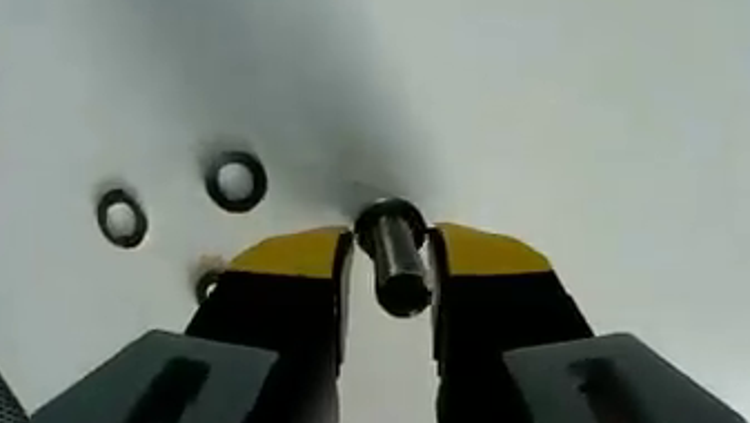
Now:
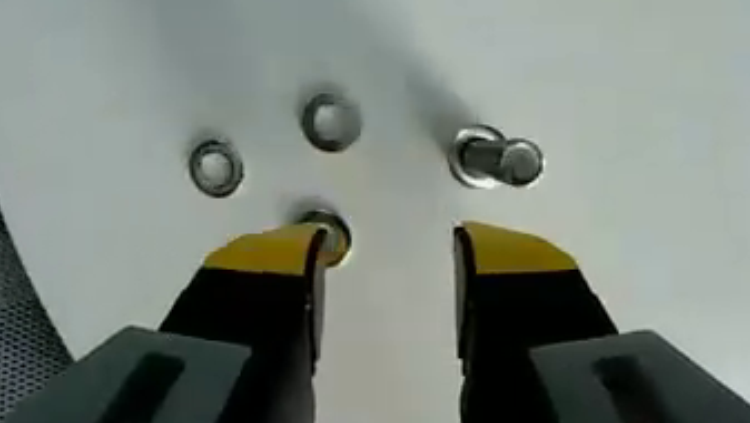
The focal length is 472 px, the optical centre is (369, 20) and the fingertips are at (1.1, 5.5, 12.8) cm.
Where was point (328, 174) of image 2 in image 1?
[232, 230]
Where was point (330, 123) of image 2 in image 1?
[234, 183]
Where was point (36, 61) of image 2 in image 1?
out of view
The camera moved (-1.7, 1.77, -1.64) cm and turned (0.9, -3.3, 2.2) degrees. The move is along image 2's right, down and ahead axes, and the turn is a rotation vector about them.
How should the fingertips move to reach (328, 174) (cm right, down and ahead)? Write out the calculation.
Same point in image 1: (232, 230)
Lens distortion: too large to triangulate
Depth ≈ 14.1 cm
Right of the camera ≈ -1.3 cm
Down from the camera ≈ 4.8 cm
From the fingertips = (right, down, depth) − fingertips = (-1.3, 4.8, 14.1) − (1.1, 5.5, 12.8) = (-2.4, -0.7, 1.3) cm
Between the fingers? maybe
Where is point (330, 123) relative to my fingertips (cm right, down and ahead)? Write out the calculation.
Same point in image 1: (234, 183)
Lens distortion: too large to triangulate
Depth ≈ 14.5 cm
Right of the camera = (x − centre x) × depth ÷ focal length = (330 − 369) × 14.5 ÷ 472 = -1.2 cm
Down from the camera = (y − centre y) × depth ÷ focal length = (123 − 20) × 14.5 ÷ 472 = 3.2 cm
From the fingertips = (right, down, depth) − fingertips = (-1.2, 3.2, 14.5) − (1.1, 5.5, 12.8) = (-2.3, -2.3, 1.7) cm
Between the fingers? no
